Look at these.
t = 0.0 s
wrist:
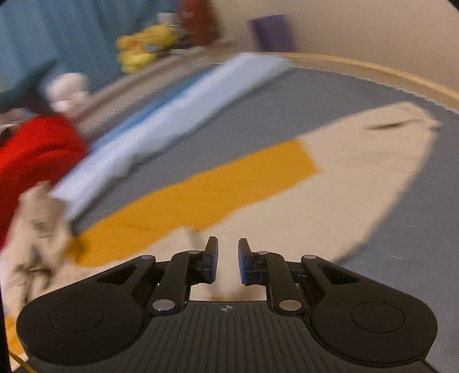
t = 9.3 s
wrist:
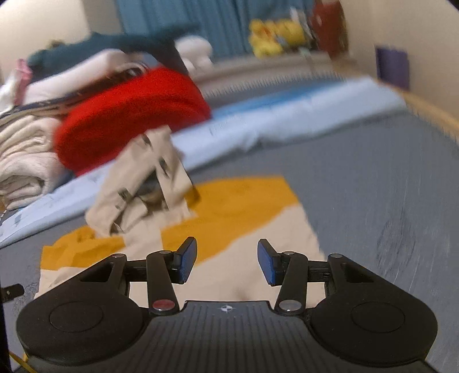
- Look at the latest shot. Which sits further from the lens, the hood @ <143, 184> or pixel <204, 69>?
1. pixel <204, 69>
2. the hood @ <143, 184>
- 1
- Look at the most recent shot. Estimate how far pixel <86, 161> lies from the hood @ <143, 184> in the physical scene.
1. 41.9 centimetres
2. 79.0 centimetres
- 1
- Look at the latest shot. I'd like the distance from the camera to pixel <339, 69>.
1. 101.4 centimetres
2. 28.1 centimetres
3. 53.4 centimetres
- 1
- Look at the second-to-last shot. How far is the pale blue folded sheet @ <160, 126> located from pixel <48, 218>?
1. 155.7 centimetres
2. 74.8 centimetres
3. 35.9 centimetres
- 3
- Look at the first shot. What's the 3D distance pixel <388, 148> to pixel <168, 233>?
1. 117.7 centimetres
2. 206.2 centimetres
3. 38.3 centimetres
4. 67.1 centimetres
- 3
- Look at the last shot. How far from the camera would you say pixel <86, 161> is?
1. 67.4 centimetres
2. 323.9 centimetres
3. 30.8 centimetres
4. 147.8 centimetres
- 1
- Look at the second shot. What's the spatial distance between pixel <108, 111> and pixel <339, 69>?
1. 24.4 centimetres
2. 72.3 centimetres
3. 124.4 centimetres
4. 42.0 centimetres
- 3
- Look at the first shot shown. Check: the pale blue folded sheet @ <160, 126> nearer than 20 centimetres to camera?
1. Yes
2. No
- 2
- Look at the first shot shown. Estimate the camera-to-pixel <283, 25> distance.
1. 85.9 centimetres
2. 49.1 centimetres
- 1
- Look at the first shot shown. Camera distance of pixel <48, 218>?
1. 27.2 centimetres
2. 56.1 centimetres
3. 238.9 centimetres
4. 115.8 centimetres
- 1
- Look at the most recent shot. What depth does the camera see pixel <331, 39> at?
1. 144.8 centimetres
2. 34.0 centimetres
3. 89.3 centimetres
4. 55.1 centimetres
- 3
